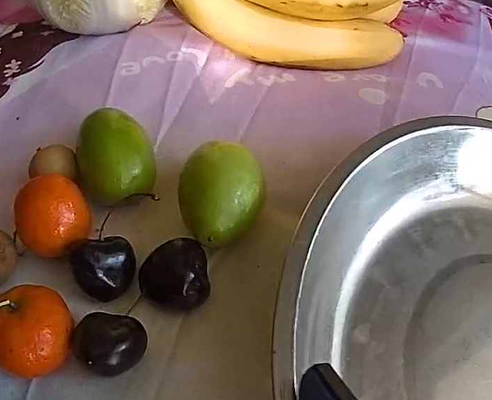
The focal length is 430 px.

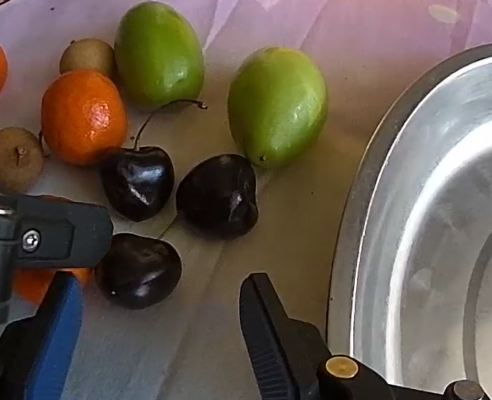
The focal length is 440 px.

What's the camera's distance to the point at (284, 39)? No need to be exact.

0.20 m.

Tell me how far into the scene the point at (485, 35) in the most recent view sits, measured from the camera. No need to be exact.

Around 0.20 m.

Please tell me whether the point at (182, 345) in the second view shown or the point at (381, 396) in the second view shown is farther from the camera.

The point at (182, 345) in the second view shown lies farther out.

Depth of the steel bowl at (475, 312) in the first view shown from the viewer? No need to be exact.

Somewhere near 0.17 m.

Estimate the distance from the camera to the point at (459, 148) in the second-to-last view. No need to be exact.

That's 0.20 m.

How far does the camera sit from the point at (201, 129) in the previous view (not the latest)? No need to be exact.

0.23 m, roughly.

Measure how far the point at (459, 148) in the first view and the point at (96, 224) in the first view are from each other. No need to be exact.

~0.18 m

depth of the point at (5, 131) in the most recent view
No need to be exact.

0.15 m from the camera.

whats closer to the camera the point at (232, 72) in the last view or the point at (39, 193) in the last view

The point at (39, 193) in the last view is nearer.

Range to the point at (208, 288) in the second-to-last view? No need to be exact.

It's roughly 0.16 m from the lens.

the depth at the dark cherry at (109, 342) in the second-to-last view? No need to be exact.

0.14 m.

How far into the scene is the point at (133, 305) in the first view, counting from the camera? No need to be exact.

That's 0.17 m.

